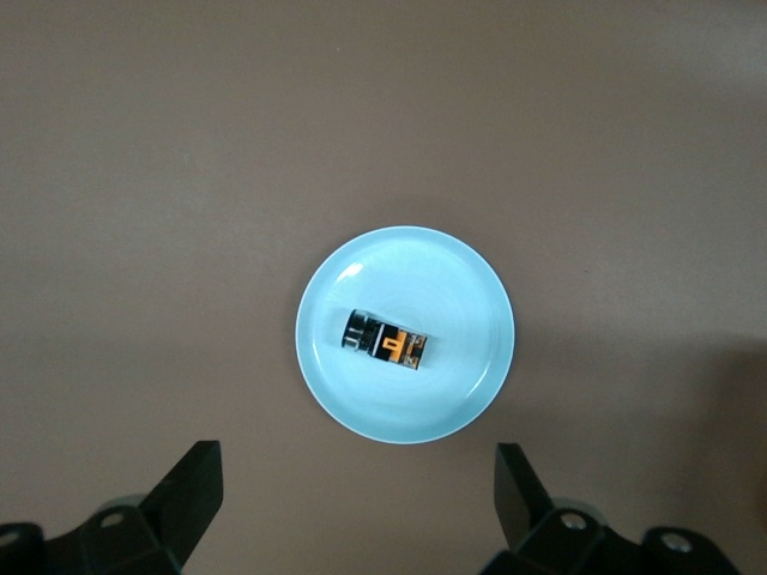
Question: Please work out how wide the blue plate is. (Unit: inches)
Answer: approximately 7.3 in

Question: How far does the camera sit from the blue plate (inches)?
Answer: approximately 16.0 in

